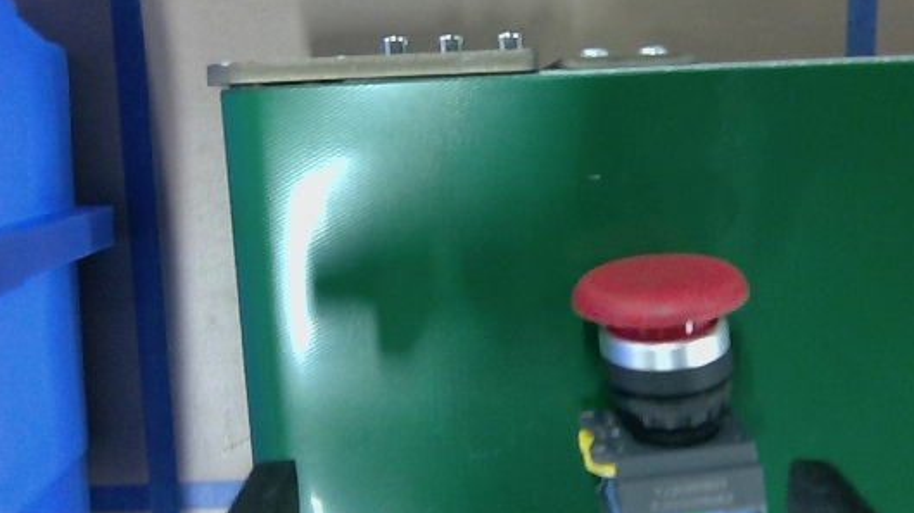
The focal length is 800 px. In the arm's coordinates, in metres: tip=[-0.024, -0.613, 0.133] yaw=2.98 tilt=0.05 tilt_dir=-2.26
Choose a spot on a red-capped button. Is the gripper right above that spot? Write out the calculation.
Red-capped button: pixel (643, 297)
Where the gripper would land: (535, 406)
Gap right in the picture ≈ 0.026 m
Gap up in the picture ≈ 0.029 m
Picture right, in the arm's axes = (cos(yaw), sin(yaw)) = (cos(2.98), sin(2.98)) = (-0.987, 0.161)
Picture up, in the arm's axes = (-sin(yaw), cos(yaw)) = (-0.161, -0.987)
Move = gap right × picture right + gap up × picture up = 0.026 × (-0.987, 0.161) + 0.029 × (-0.161, -0.987) = (-0.030, -0.024) m
Goal = tip + move = (-0.024, -0.613) + (-0.030, -0.024) = (-0.054, -0.637) m
Distance to move = √((-0.030)² + (-0.024)²) = 0.038 m
Lined up (within 0.02 m)? 0.038 ≥ 0.02, so no
